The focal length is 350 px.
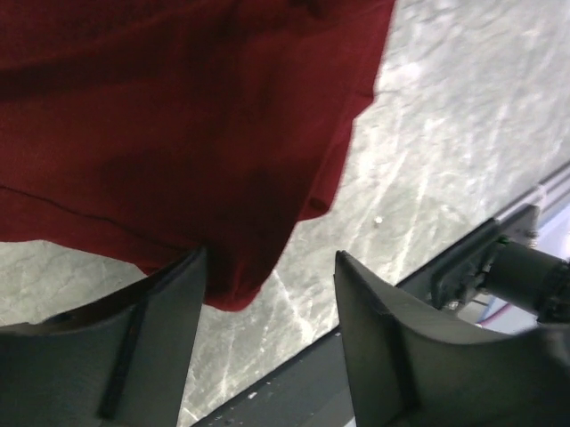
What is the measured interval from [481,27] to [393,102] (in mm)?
103

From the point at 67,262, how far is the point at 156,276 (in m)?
0.061

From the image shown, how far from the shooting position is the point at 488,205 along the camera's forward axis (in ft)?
1.173

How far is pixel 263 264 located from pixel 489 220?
307 mm

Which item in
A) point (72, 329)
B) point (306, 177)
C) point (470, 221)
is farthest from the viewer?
point (470, 221)

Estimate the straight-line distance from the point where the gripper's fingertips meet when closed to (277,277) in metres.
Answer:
0.070

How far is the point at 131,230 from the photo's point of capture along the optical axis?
0.458 feet

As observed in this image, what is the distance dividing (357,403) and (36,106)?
134mm

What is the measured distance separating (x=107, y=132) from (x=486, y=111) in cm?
30.0

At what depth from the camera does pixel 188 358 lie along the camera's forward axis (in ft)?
0.397

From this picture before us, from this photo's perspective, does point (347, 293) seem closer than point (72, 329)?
No

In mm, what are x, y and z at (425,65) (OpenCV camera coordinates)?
(95, -101, 232)

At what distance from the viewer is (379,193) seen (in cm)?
24.8

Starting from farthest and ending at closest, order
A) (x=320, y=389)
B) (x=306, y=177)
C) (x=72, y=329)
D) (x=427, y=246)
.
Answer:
(x=427, y=246) → (x=320, y=389) → (x=306, y=177) → (x=72, y=329)

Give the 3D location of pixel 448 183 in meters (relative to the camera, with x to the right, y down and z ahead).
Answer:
(0.141, -0.028, 0.298)

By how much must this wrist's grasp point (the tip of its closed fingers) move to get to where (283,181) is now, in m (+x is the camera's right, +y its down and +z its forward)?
(0.006, -0.033, 0.009)

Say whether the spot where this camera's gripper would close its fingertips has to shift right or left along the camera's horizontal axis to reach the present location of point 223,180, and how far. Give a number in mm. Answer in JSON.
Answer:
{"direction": "left", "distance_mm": 19}

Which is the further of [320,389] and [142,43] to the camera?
[320,389]

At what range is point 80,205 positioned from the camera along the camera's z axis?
0.128m

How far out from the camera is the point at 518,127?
1.121 feet

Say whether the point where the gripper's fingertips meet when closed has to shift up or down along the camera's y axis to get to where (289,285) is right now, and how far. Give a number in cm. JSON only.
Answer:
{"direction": "down", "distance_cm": 2.7}

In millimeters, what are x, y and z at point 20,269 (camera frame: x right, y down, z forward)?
(-103, 21, 134)

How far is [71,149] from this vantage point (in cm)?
11.9

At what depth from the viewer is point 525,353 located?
3.6cm

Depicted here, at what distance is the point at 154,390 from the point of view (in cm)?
9.0

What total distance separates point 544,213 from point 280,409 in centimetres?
42.7

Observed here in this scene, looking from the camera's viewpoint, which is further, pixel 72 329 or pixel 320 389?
pixel 320 389
